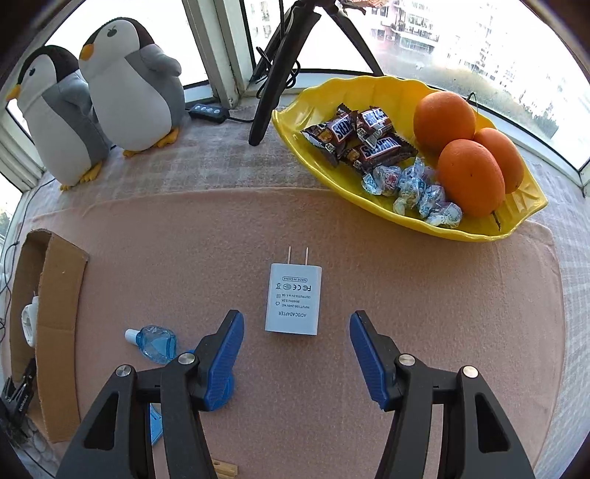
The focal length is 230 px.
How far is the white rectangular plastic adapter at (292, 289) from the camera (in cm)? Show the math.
Actual size ~ 3.4 cm
Opposite edges: (268, 288), (320, 292)
Size in the image = sqrt((320 - 268)**2 + (292 - 288)**2) = 52 px
Depth = focal length * actual size / size in the image = 230 * 3.4 / 52 = 15.0 cm
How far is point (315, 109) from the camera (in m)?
0.19
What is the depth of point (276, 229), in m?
0.19
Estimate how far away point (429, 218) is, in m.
0.16
